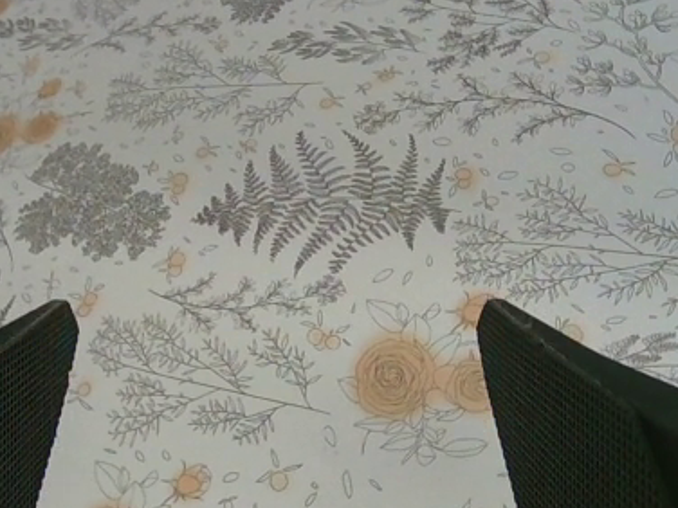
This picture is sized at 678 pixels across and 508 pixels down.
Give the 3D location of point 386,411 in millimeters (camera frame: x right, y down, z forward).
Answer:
(23, 78, 358)

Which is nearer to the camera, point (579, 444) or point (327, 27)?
point (579, 444)

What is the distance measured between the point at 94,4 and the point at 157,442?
0.379 metres

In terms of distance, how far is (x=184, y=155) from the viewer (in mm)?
467

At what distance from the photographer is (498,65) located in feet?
1.441

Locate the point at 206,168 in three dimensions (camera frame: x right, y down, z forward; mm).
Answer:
(-87, -56, 458)

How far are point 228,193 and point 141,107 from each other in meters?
0.114

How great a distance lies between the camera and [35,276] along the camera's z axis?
45.0 cm

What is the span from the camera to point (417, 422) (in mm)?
352

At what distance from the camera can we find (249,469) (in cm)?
36.0

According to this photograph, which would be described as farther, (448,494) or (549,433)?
(448,494)

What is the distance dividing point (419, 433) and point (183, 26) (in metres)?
0.354

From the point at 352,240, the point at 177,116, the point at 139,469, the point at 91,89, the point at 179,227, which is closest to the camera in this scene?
the point at 139,469

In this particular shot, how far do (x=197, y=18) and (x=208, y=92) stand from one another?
0.257 feet

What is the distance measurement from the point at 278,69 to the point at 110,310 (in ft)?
0.650

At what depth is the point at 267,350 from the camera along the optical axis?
1.272ft

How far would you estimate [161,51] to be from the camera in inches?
20.53

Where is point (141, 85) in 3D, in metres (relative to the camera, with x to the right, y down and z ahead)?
(-0.146, -0.125, 0.509)

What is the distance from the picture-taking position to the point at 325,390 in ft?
1.215

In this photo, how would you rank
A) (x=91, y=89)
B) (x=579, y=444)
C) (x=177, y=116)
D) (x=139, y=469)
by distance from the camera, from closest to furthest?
(x=579, y=444) < (x=139, y=469) < (x=177, y=116) < (x=91, y=89)

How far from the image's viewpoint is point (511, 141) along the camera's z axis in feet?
1.352

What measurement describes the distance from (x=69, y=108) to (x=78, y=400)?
23.3 centimetres

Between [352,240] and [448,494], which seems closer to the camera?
[448,494]
